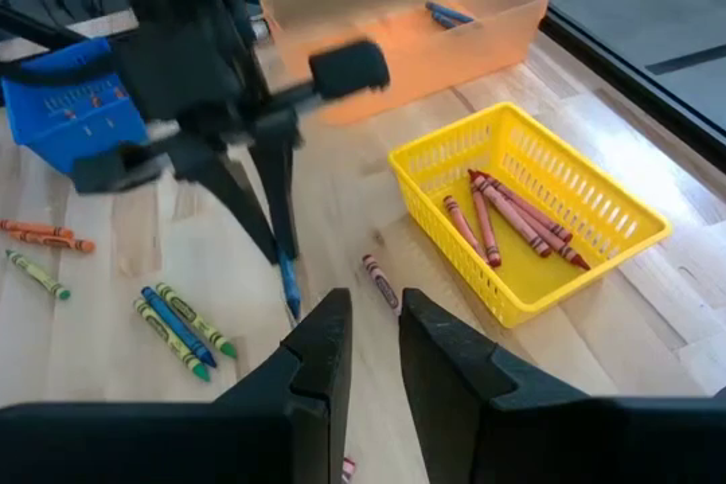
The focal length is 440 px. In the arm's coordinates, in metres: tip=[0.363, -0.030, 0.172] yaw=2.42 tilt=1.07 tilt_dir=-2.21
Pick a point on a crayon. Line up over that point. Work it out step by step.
Crayon: pixel (288, 285)
Spot straight below the gripper: (407, 476)
Error right in the picture ≈ -0.063 m
Error up in the picture ≈ 0.097 m
Picture right, in the arm's axes = (cos(yaw), sin(yaw)) = (cos(2.42), sin(2.42)) = (-0.751, 0.661)
Picture up, in the arm's axes = (-sin(yaw), cos(yaw)) = (-0.661, -0.751)
Move = error right * picture right + error up * picture up = -0.063 * (-0.751, 0.661) + 0.097 * (-0.661, -0.751) = (-0.017, -0.114) m
Target = tip + move = (0.363, -0.030) + (-0.017, -0.114) = (0.346, -0.144) m
Distance to move = sqrt((-0.017)^2 + (-0.114)^2) = 0.115 m
Lined up before the move (within 0.02 m)? 0.115 >= 0.02, so no
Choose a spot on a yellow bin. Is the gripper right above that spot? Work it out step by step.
Yellow bin: pixel (506, 222)
Spot straight below the gripper: (407, 476)
Error right in the picture ≈ 0.091 m
Error up in the picture ≈ 0.172 m
Picture right, in the arm's axes = (cos(yaw), sin(yaw)) = (cos(2.42), sin(2.42)) = (-0.751, 0.661)
Picture up, in the arm's axes = (-sin(yaw), cos(yaw)) = (-0.661, -0.751)
Move = error right * picture right + error up * picture up = 0.091 * (-0.751, 0.661) + 0.172 * (-0.661, -0.751) = (-0.182, -0.069) m
Target = tip + move = (0.363, -0.030) + (-0.182, -0.069) = (0.181, -0.099) m
Distance to move = sqrt((-0.182)^2 + (-0.069)^2) = 0.195 m
Lined up (within 0.02 m)? 0.195 >= 0.02, so no
